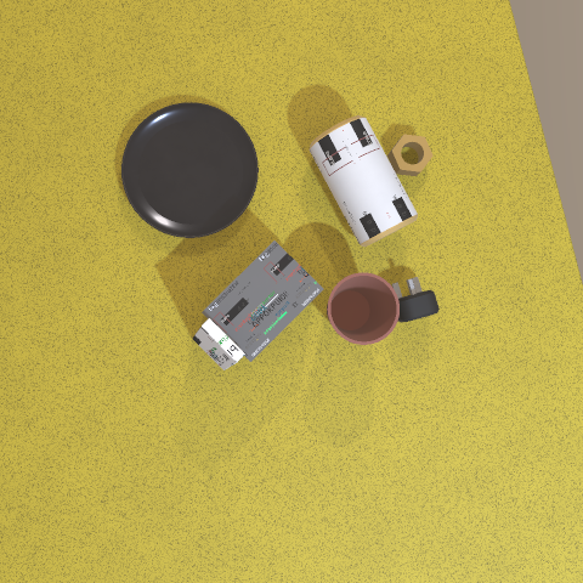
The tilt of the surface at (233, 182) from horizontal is 0°.
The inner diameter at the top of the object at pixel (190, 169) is 0.144 m.
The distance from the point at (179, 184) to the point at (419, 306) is 0.285 m.
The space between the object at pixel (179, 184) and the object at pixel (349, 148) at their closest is 0.056 m.
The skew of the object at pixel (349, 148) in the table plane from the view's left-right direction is 62°.
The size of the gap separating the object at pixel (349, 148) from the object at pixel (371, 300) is 0.037 m.
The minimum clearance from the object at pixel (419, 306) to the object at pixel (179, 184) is 0.175 m.
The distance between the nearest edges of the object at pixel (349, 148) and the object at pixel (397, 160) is 0.014 m.
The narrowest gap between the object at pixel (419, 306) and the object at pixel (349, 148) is 0.048 m.
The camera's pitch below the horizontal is 84°.
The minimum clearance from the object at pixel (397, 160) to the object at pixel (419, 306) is 0.111 m.
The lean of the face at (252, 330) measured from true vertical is 90°.
